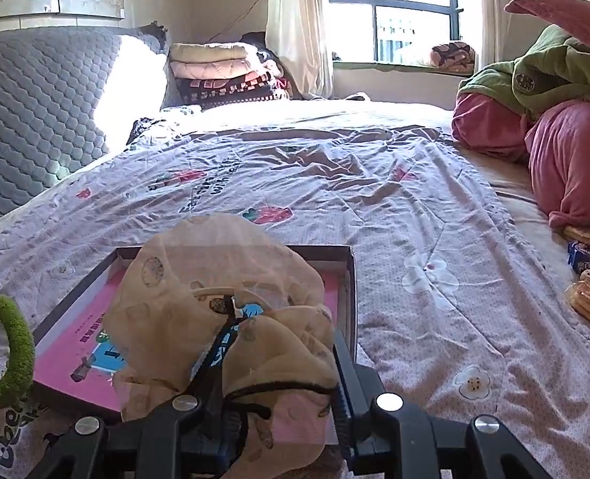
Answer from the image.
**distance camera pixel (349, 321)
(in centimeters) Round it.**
Approximately 27 centimeters.

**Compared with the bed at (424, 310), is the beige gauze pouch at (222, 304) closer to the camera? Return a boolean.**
true

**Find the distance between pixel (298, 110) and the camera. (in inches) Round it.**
The camera is 52 inches from pixel (298, 110).

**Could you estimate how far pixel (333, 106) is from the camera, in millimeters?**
Roughly 1410 millimeters from the viewpoint.

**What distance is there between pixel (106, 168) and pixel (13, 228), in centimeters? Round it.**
That's roughly 32 centimeters.

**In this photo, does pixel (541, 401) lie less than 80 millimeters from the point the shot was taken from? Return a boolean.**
false

